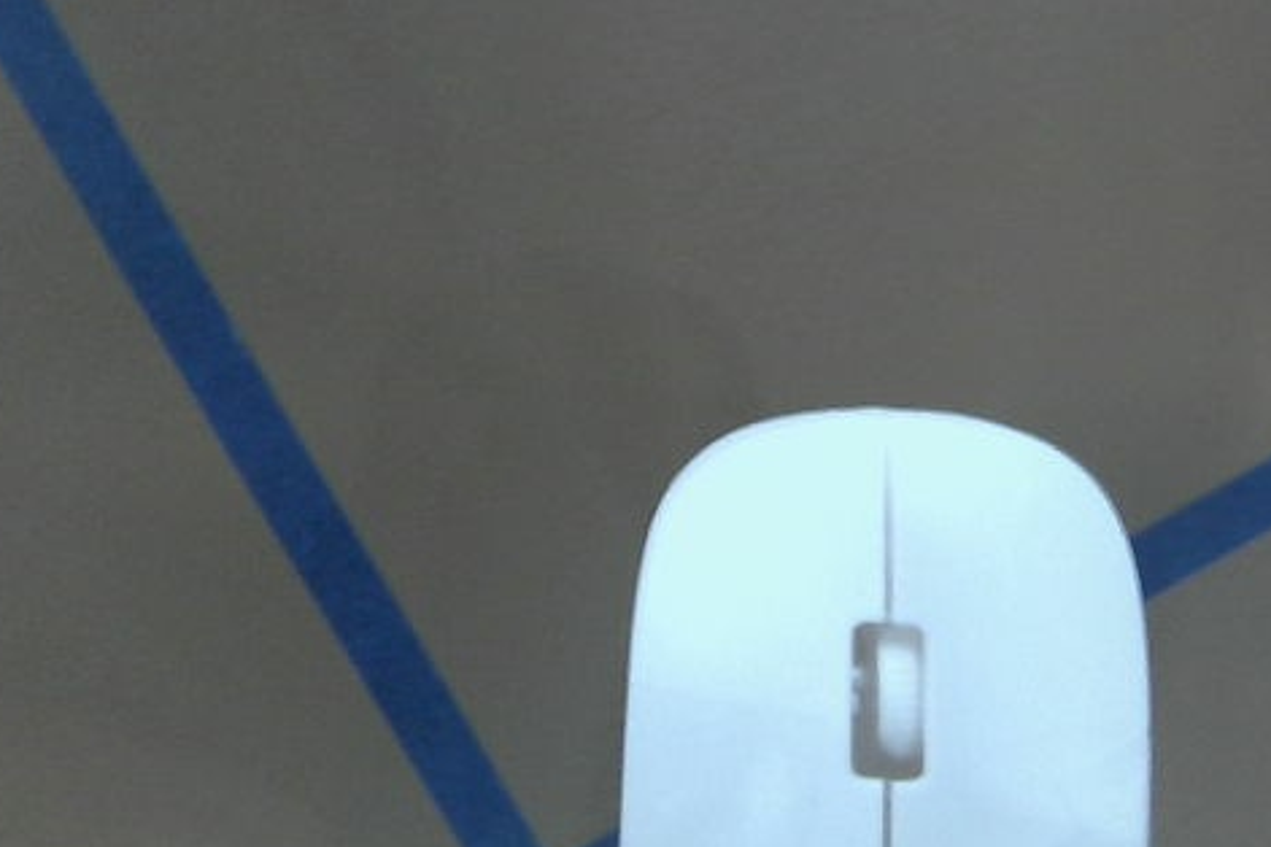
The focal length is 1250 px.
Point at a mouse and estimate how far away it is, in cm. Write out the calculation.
Pixel: (891, 713)
Edges: (630, 674), (1145, 674)
Span in the image = 1145 - 630 = 515 px
Real span ≈ 5.1 cm
Depth = focal length * real span / span in the image = 1250 * 5.1 / 515 = 12.4 cm
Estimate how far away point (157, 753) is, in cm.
18.6
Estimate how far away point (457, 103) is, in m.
0.182
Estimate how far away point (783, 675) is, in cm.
12.3
